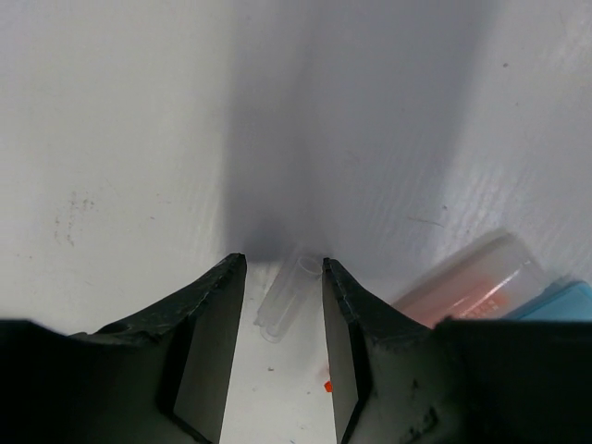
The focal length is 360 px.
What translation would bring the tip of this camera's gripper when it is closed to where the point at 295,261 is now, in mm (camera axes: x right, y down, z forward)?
(6, -2, 2)

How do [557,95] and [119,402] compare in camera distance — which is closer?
[119,402]

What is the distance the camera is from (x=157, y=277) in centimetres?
16.2

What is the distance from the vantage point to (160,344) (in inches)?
2.44

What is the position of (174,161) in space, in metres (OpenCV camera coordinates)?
(-0.047, -0.025, 0.141)

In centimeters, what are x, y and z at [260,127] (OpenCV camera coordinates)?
(-1.3, -3.6, 13.3)

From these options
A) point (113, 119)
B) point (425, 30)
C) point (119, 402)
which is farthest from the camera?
point (113, 119)

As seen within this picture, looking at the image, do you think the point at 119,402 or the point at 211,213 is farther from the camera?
the point at 211,213

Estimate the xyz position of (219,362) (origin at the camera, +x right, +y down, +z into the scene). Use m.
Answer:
(-0.023, 0.041, 0.108)

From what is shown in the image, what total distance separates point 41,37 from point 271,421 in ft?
0.64

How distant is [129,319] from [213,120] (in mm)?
79

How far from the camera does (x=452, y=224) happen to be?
139mm

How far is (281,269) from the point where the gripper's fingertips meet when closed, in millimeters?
5

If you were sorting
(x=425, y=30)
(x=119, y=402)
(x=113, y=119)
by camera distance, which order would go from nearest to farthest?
1. (x=119, y=402)
2. (x=425, y=30)
3. (x=113, y=119)

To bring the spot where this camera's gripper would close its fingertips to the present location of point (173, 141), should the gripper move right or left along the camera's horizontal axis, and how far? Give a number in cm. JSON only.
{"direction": "left", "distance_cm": 4.1}

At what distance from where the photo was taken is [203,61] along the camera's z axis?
0.13 m

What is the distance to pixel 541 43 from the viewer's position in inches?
4.48

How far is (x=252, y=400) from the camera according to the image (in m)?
0.18

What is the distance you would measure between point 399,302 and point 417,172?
2.18 inches

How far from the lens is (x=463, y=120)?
0.409 ft

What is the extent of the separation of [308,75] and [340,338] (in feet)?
0.29

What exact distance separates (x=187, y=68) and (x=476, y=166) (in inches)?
4.30

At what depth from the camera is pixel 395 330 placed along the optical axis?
0.249ft

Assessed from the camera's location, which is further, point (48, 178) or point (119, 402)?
point (48, 178)

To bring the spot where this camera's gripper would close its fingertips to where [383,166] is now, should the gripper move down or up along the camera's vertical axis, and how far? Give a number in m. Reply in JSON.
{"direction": "up", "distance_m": 0.038}

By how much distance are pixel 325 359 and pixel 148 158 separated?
0.12 m

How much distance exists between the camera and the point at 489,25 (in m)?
0.11
